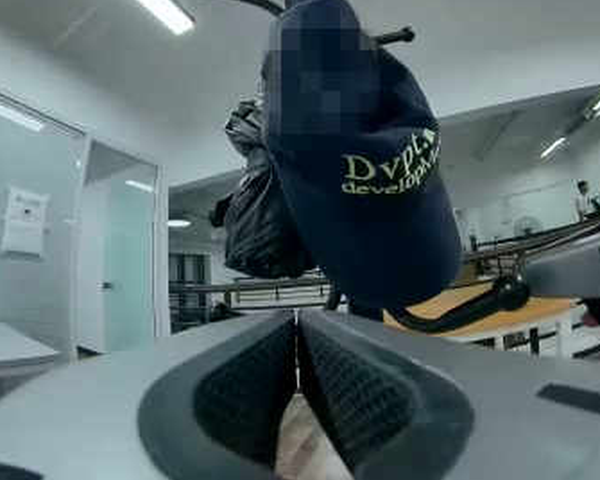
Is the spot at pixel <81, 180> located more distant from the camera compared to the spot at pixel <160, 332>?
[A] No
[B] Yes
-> [A]
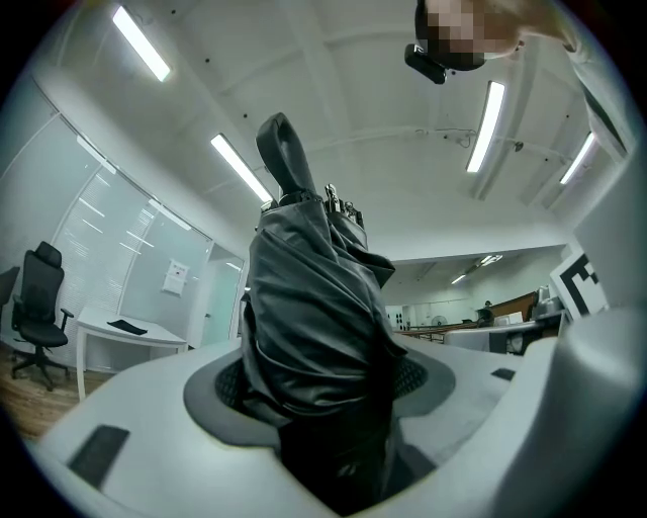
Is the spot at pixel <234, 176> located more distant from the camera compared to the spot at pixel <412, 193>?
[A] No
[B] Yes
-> [A]
